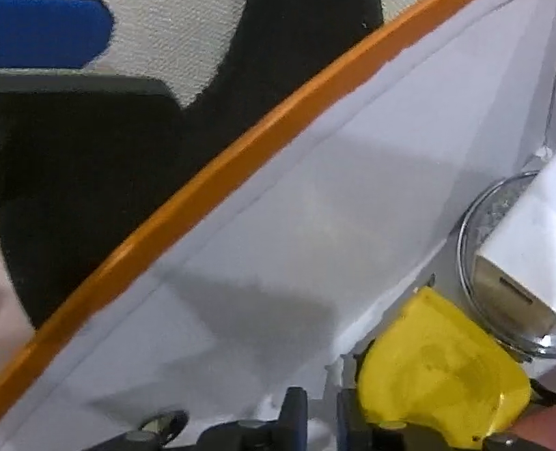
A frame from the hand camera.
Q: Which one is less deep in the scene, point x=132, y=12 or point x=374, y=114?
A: point x=374, y=114
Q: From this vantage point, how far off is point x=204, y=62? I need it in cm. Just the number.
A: 26.1
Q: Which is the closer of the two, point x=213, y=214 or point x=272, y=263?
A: point x=213, y=214
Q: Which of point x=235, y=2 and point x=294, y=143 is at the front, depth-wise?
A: point x=294, y=143
